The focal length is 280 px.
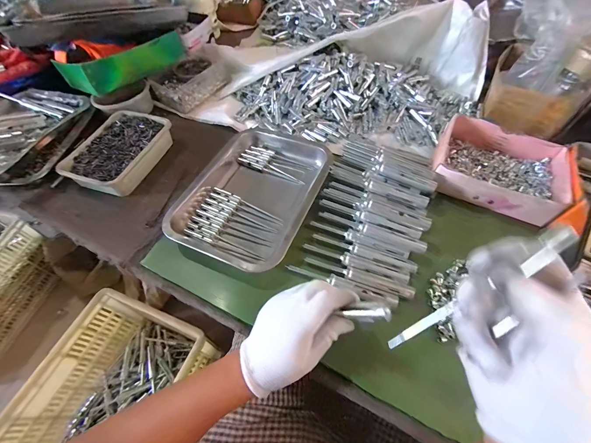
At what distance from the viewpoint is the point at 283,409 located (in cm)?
41.6

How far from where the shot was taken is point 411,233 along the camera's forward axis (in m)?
0.382

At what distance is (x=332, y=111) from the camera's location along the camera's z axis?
55.0 cm

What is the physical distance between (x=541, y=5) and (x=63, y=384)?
4.078ft

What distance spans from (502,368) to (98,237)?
0.522m

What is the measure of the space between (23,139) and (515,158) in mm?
863

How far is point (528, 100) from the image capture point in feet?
1.559

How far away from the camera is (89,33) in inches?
22.64

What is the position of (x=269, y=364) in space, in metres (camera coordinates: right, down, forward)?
(-0.025, 0.141, 0.273)

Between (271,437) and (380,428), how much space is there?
0.545 feet

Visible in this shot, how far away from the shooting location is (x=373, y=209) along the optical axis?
1.285ft

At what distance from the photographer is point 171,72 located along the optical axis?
620 mm

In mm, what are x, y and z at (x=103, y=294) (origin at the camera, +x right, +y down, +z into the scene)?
(-486, 185, 700)

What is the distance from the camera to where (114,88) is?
0.558 m

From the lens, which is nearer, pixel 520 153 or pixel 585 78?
pixel 585 78

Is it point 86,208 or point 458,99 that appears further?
point 458,99

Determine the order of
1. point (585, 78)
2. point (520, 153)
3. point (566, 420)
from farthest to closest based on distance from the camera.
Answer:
point (520, 153)
point (585, 78)
point (566, 420)

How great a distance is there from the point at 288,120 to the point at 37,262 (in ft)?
3.016

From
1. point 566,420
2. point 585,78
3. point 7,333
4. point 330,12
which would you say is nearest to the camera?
point 566,420

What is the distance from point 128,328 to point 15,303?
376 millimetres

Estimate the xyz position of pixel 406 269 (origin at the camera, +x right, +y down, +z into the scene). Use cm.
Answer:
(14.9, 6.4, 37.3)

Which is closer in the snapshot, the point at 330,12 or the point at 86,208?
the point at 86,208

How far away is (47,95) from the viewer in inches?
22.31
